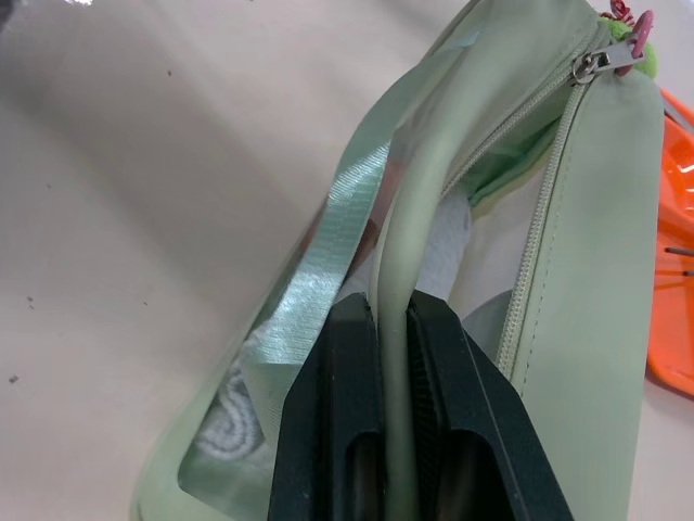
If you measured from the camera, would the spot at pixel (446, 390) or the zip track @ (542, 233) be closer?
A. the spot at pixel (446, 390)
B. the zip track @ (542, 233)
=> A.
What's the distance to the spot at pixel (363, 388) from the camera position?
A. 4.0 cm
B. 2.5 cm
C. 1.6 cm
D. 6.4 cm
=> D.
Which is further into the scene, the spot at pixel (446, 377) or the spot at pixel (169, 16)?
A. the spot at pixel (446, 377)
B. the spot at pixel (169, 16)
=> B.
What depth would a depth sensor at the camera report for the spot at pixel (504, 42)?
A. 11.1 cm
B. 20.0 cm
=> A.
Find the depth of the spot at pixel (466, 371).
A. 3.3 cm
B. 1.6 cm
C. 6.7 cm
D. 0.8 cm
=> C.
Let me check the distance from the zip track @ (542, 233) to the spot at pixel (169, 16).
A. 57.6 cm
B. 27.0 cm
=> B.
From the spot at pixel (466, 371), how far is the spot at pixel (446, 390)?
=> 0.5 cm
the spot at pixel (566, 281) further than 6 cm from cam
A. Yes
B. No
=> A.
